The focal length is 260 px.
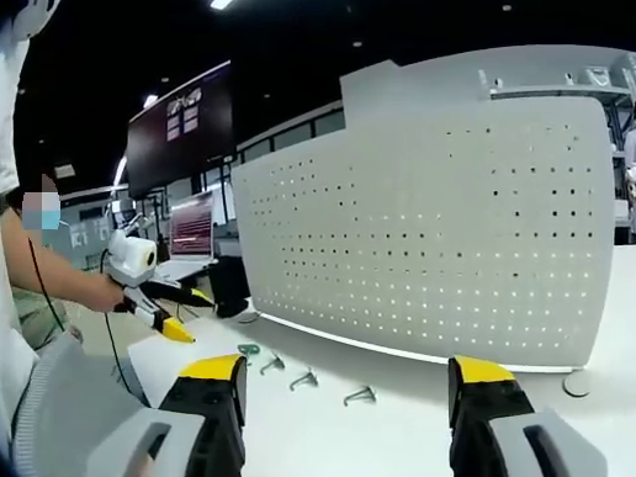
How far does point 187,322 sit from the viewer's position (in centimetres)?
63.7

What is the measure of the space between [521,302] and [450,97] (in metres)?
2.802

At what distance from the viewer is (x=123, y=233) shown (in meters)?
0.322

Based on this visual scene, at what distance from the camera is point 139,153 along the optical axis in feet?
2.769

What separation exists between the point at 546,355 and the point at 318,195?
44.4cm

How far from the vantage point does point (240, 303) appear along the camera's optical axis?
71.2cm

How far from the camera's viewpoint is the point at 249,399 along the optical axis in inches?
12.84

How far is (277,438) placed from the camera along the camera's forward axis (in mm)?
249

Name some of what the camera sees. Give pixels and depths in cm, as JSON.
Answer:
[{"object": "dark wall screen", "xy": [180, 126], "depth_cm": 75.9}, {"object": "hooks", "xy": [309, 379], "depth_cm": 37.0}]

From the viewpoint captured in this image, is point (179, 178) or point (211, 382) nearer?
point (211, 382)

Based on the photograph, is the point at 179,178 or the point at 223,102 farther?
the point at 179,178

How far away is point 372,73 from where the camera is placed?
2.634 metres

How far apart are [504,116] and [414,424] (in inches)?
15.22

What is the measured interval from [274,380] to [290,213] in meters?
0.299

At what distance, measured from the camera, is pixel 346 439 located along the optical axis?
0.237 m

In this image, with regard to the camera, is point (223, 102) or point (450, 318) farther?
point (223, 102)

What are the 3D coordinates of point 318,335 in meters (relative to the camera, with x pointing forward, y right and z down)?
(0.505, -0.001, 0.197)

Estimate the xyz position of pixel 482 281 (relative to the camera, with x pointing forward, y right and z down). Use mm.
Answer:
(287, 212, 57)
